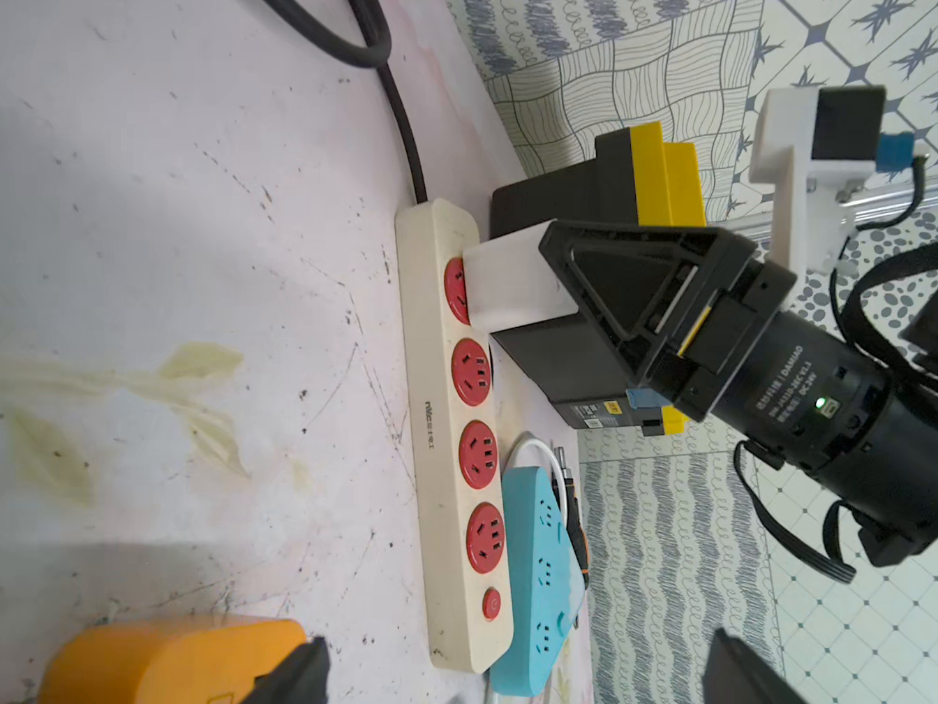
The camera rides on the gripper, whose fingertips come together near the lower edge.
Is the cream power strip located at (447,445) still farther away than 0.08 m along the line the tool tip is pointing?
Options: Yes | No
Yes

pointing line of jaws within 0.046 m of the orange strip located at (150,690)
Options: No | Yes
No

The orange strip located at (150,690) — depth?
Options: 0.207 m | 0.099 m | 0.143 m
0.099 m

To center the gripper on the cream power strip located at (447,445), go left or right?
Options: left | right
left

